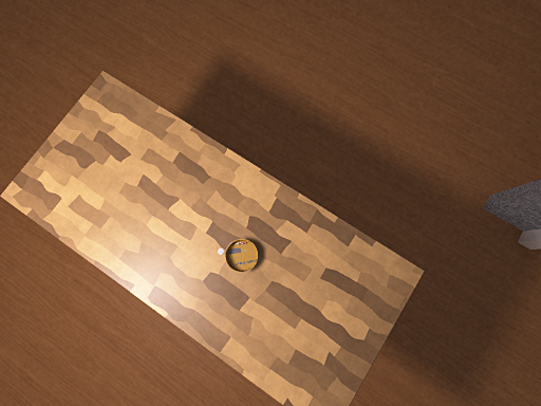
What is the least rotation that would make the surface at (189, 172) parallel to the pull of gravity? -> 90°
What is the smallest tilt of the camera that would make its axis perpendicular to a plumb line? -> 79°
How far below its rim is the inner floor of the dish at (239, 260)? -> 21 millimetres
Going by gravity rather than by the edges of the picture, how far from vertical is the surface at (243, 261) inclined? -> 90°
